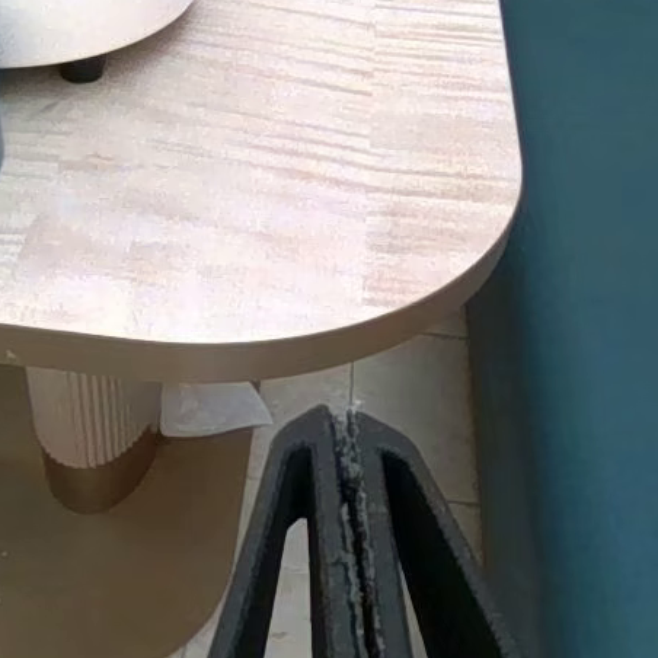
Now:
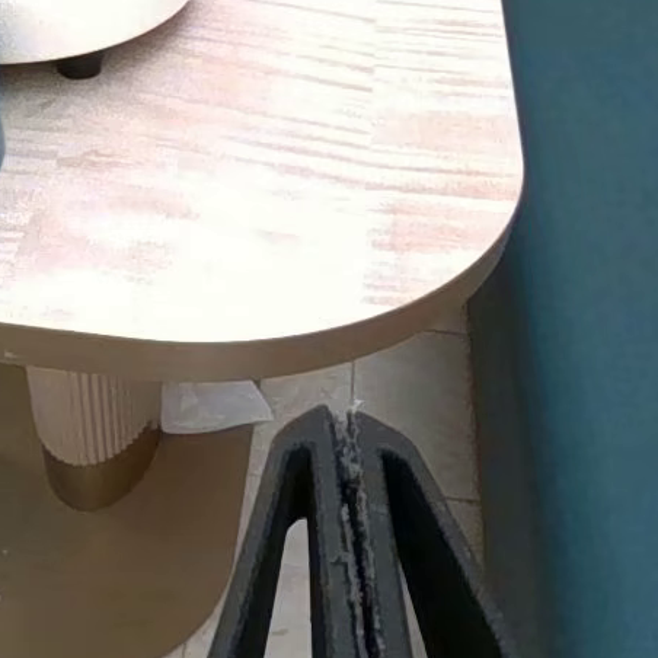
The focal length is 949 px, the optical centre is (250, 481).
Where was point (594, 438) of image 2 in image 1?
[593, 441]
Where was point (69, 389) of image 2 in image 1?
[68, 391]
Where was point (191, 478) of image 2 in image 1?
[190, 481]
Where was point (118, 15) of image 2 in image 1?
[121, 20]
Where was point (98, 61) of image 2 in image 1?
[100, 65]
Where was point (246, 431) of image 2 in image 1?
[245, 434]
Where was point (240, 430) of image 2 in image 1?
[240, 433]
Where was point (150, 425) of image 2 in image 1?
[150, 429]
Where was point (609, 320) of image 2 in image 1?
[607, 324]
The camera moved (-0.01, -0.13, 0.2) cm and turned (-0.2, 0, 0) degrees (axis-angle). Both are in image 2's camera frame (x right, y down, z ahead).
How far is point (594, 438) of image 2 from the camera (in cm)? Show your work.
Match in image 1: (593, 441)
Lens distortion: small
With the camera's turn undone = (593, 441) rotated by (0.2, 0, 0) degrees = (593, 438)
Parallax in x = 593 - 594 = -1 px, too small to triangulate
Depth by eye ≈ 74.8 cm
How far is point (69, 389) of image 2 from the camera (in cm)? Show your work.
Match in image 1: (68, 391)
Lens distortion: small
With the camera's turn undone = (68, 391) rotated by (0.2, 0, 0) degrees = (68, 388)
Parallax in x = 68 - 69 = -1 px, too small to triangulate
Depth by eye ≈ 104.8 cm
